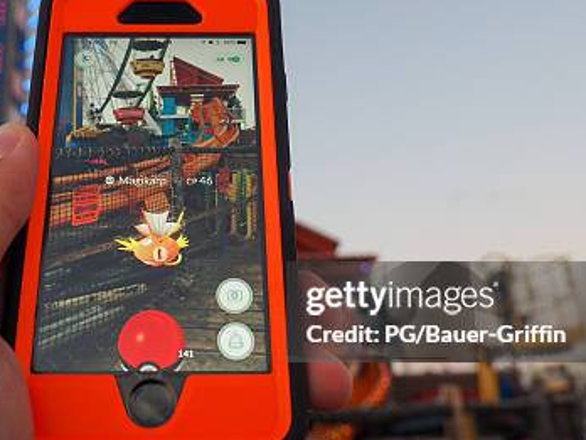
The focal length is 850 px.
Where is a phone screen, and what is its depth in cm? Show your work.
Pixel: (154, 211)
Edge pixels: (147, 370), (160, 39)
Size in the image = √((160 - 147)² + (370 - 39)²) = 331 px
True size ≈ 9.5 cm
Distance from the camera = focal length × true size / size in the image = 850 × 9.5 / 331 = 24.4 cm
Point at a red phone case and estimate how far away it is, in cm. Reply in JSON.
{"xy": [201, 395], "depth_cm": 22.3}
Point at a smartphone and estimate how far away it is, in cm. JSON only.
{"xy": [159, 228], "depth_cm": 24.4}
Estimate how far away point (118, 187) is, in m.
0.248
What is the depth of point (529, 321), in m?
0.201
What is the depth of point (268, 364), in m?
0.227
